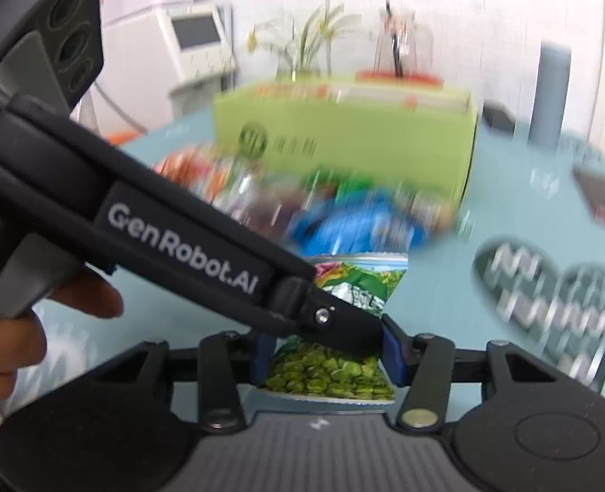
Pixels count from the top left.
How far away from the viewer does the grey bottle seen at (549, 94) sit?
40.7 centimeters

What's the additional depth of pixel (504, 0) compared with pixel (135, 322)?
27.7 centimeters

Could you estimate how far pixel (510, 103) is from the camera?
61.5 centimeters

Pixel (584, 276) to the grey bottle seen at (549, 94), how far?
37.9 centimeters

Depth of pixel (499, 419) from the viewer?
5.0 centimeters

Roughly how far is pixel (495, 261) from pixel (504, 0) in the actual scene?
65.7 centimeters

